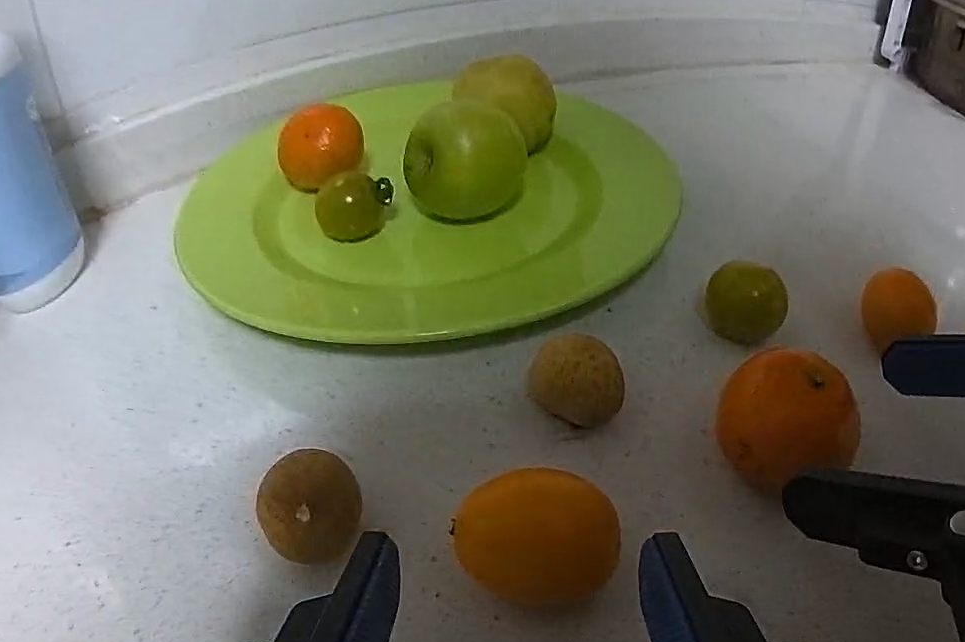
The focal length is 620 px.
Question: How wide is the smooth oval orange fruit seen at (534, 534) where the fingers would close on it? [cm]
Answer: approx. 4 cm

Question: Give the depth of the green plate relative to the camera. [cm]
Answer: approx. 24 cm

